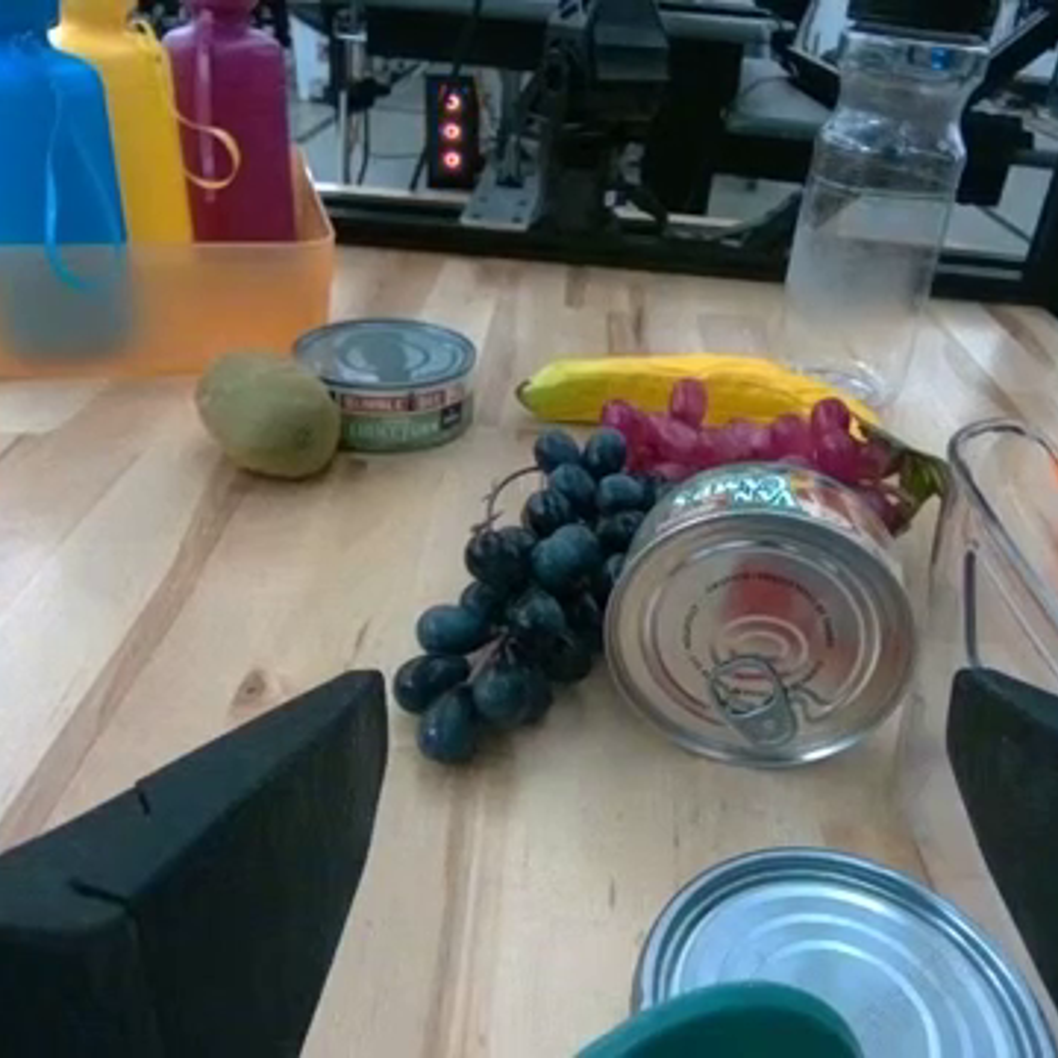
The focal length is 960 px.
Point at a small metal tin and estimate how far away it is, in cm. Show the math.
Location: (809, 921)
Edge pixels: (664, 916), (1029, 990)
Apparent size = sqrt((1029 - 664)^2 + (990 - 916)^2) = 372 px
True size: about 7.3 cm
Depth = focal length * true size / apparent size = 960 * 7.3 / 372 = 18.8 cm
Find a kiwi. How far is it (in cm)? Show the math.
Location: (263, 398)
Edge pixels: (201, 415), (339, 415)
Apparent size = 339 - 201 = 138 px
True size: about 5.6 cm
Depth = focal length * true size / apparent size = 960 * 5.6 / 138 = 39.0 cm
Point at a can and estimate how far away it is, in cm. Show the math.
Location: (759, 615)
Edge pixels: (609, 615), (912, 615)
Apparent size = 912 - 609 = 303 px
True size: about 7.9 cm
Depth = focal length * true size / apparent size = 960 * 7.9 / 303 = 25.0 cm
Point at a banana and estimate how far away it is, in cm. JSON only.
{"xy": [759, 392], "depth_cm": 45.5}
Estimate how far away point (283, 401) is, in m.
0.387
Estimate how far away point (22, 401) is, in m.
0.447
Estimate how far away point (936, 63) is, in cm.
43.4
